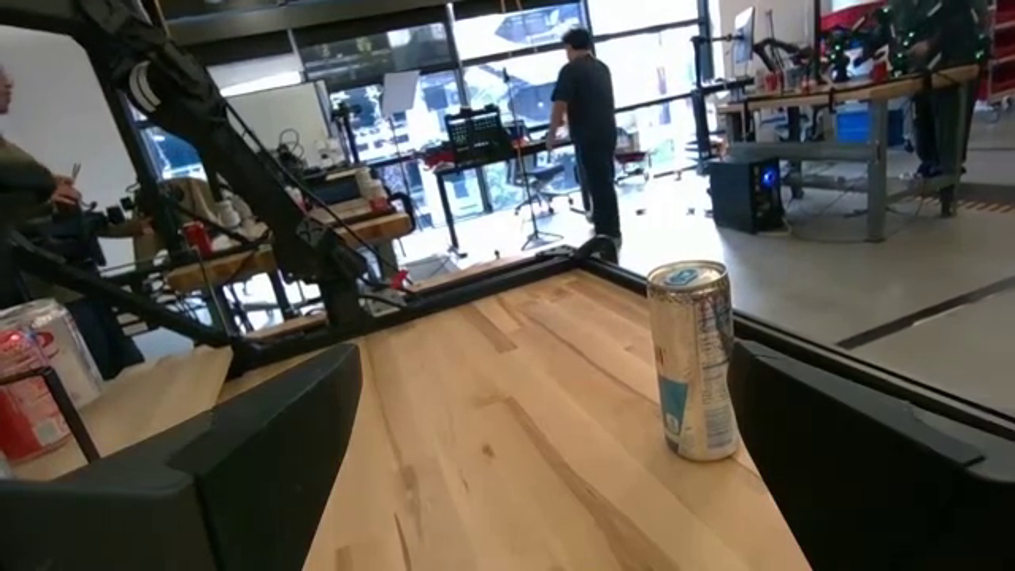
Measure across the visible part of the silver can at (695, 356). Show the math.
True size ≈ 13.9 cm
Opposite edges: (685, 263), (708, 460)
Size in the image = √((708 − 685)² + (460 − 263)²) = 198 px
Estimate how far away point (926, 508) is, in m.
0.061
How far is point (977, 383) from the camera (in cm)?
160.2
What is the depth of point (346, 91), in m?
3.973
